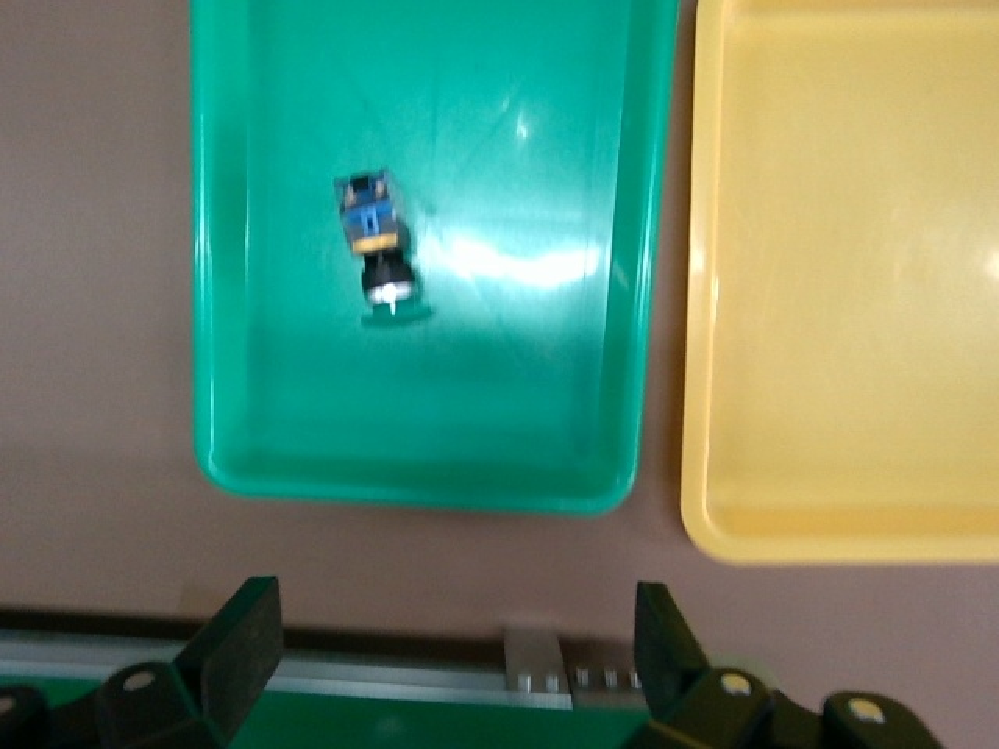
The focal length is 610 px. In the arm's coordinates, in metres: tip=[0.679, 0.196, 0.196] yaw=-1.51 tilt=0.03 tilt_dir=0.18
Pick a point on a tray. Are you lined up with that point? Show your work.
Tray: pixel (515, 422)
Where the gripper would land: (483, 447)
Gap right in the picture ≈ 0.020 m
Gap up in the picture ≈ 0.015 m
Picture right, in the arm's axes = (cos(yaw), sin(yaw)) = (cos(-1.51), sin(-1.51)) = (0.061, -0.998)
Picture up, in the arm's axes = (-sin(yaw), cos(yaw)) = (0.998, 0.061)
Move = gap right * picture right + gap up * picture up = 0.020 * (0.061, -0.998) + 0.015 * (0.998, 0.061) = (0.016, -0.019) m
New position = tip + move = (0.679, 0.196) + (0.016, -0.019) = (0.695, 0.177) m
Distance to move = sqrt(0.016^2 + (-0.019)^2) = 0.025 m
Lined up (within 0.02 m)? 0.025 >= 0.02, so no
